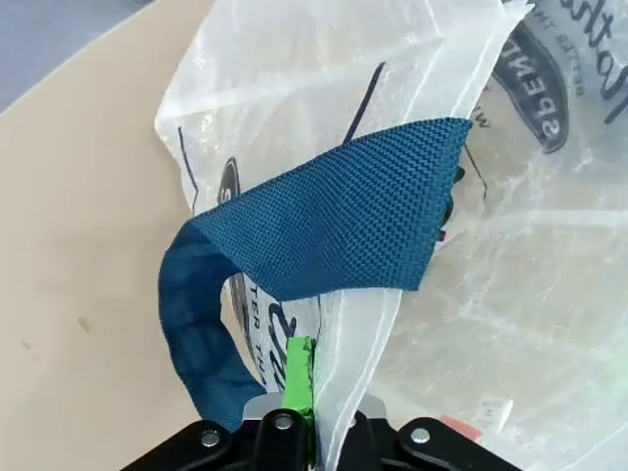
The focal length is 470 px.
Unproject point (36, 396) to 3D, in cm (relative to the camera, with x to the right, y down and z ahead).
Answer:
(-23.8, 13.1, 33.8)

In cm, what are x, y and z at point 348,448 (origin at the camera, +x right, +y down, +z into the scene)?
(0.8, 4.8, 10.0)

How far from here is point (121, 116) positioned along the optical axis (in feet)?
1.211

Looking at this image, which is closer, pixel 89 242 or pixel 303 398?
pixel 303 398

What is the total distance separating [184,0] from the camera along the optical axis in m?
0.384

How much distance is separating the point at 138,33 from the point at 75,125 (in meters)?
0.097

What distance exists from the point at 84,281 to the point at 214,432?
29.9cm

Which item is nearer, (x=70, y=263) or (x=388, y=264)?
(x=388, y=264)

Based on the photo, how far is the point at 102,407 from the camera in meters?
0.352

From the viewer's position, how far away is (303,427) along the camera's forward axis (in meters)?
0.107

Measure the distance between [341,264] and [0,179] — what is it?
359mm

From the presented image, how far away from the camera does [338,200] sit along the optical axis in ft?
0.365

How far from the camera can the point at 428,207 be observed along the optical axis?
0.341ft

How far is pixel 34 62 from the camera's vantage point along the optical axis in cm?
112.3

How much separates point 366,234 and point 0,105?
1.377 metres

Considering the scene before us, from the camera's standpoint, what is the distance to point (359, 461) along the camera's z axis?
9.4 centimetres

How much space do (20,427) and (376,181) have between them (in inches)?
15.42

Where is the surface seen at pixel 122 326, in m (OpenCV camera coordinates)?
(-0.158, 0.072, 0.361)

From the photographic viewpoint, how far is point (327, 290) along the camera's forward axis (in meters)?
0.119

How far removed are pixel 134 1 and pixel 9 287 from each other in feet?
3.757

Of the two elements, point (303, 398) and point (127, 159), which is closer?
point (303, 398)
